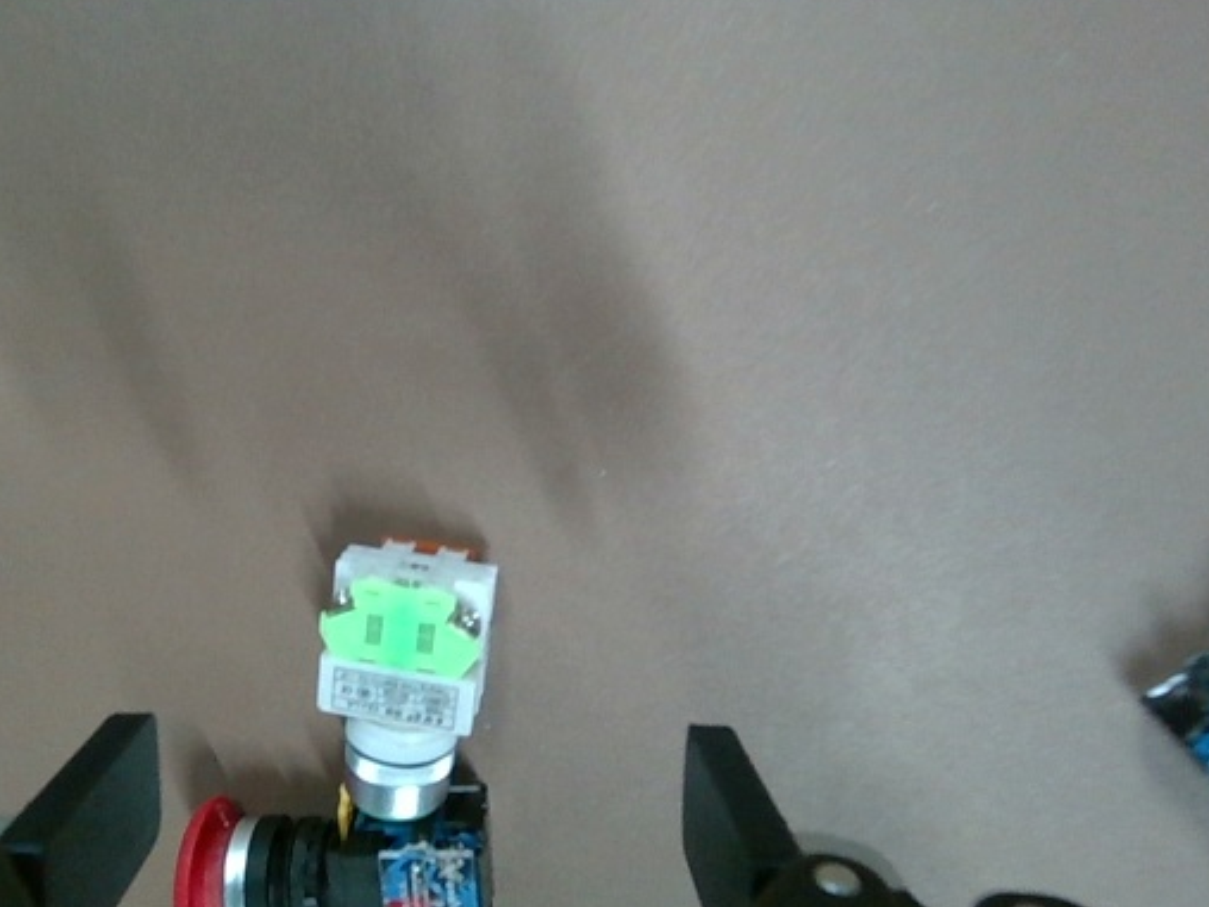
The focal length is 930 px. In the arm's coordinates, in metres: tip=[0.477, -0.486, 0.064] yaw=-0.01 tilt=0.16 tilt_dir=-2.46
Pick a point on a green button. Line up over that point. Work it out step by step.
Green button: pixel (405, 672)
Spot straight below the gripper: (458, 674)
Gap right in the picture ≈ -0.012 m
Gap up in the picture ≈ 0.000 m
Picture right, in the arm's axes = (cos(yaw), sin(yaw)) = (cos(-0.01), sin(-0.01)) = (1.000, -0.010)
Picture up, in the arm's axes = (-sin(yaw), cos(yaw)) = (0.010, 1.000)
Move = gap right * picture right + gap up * picture up = -0.012 * (1.000, -0.010) + 0.000 * (0.010, 1.000) = (-0.012, 0.000) m
Goal = tip + move = (0.477, -0.486) + (-0.012, 0.000) = (0.465, -0.486) m
Length of the move = sqrt((-0.012)^2 + 0.000^2) = 0.012 m
Lined up already (within 0.02 m)? 0.012 < 0.02, so yes
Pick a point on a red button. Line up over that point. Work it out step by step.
Red button: pixel (339, 886)
Spot straight below the gripper: (458, 674)
Gap right in the picture ≈ -0.032 m
Gap up in the picture ≈ -0.059 m
Picture right, in the arm's axes = (cos(yaw), sin(yaw)) = (cos(-0.01), sin(-0.01)) = (1.000, -0.010)
Picture up, in the arm's axes = (-sin(yaw), cos(yaw)) = (0.010, 1.000)
Move = gap right * picture right + gap up * picture up = -0.032 * (1.000, -0.010) + (-0.059) * (0.010, 1.000) = (-0.033, -0.059) m
Goal = tip + move = (0.477, -0.486) + (-0.033, -0.059) = (0.444, -0.545) m
Length of the move = sqrt((-0.033)^2 + (-0.059)^2) = 0.068 m
Lined up already (within 0.02 m)? 0.068 >= 0.02, so no
